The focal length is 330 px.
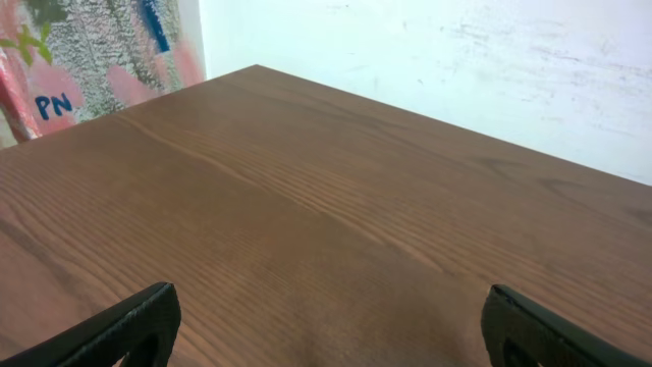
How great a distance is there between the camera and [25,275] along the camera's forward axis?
269 mm

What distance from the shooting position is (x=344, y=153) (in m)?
0.48

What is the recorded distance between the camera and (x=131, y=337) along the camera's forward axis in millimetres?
74

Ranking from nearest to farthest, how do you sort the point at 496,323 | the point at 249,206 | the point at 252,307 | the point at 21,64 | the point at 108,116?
the point at 496,323
the point at 252,307
the point at 249,206
the point at 108,116
the point at 21,64

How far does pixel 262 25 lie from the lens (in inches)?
29.47

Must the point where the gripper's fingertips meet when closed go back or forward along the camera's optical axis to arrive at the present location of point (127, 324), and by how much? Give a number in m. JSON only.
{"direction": "back", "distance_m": 0.023}

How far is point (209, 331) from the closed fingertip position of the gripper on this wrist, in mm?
194

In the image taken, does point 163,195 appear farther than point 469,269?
Yes

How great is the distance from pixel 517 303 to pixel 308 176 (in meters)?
0.35

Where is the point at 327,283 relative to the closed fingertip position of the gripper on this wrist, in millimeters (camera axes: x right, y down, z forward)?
(0, 56, 200)

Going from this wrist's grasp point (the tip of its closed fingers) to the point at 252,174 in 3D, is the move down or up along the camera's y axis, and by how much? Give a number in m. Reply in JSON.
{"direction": "up", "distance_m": 0.045}

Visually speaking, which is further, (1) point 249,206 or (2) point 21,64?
(2) point 21,64

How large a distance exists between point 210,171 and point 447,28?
0.46 m

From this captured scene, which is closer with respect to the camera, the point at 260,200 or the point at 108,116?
the point at 260,200

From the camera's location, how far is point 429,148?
51.7cm

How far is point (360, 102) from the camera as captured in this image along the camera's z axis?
0.64 meters

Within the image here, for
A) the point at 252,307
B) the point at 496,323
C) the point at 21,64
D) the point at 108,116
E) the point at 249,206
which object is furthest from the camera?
the point at 21,64

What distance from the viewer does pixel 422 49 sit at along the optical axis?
1.978 feet

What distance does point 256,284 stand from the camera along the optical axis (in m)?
0.29

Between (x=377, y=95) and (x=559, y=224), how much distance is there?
410 millimetres

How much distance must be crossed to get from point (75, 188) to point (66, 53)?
1.418ft

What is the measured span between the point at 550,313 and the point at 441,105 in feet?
1.98

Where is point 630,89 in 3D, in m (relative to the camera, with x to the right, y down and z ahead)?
(0.445, -0.139, 0.484)

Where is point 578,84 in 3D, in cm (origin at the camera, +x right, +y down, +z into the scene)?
(38.9, -15.5, 51.1)

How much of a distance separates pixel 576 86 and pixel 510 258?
348mm

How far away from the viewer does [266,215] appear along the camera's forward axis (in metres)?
0.36

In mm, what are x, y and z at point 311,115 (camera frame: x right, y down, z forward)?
(-30, -116, 567)
